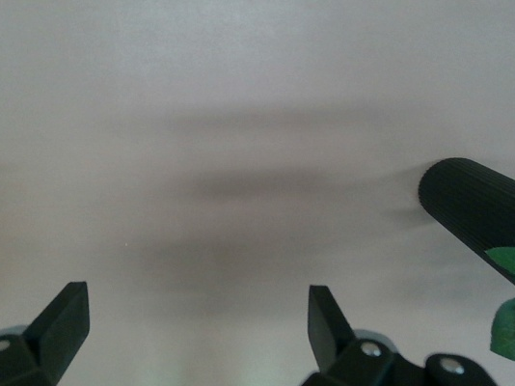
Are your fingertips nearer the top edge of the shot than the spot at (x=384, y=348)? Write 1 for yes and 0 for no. 1.
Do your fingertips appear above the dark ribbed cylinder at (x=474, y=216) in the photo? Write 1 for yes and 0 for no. 0.
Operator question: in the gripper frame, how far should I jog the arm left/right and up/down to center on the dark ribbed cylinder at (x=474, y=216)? Move 28.6 cm right and 3.5 cm down.
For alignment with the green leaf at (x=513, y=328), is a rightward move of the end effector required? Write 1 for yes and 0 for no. 1
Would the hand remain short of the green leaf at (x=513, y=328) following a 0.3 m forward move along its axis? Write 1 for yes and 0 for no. 0
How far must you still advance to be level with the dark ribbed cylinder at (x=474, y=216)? 23.7 cm or so.
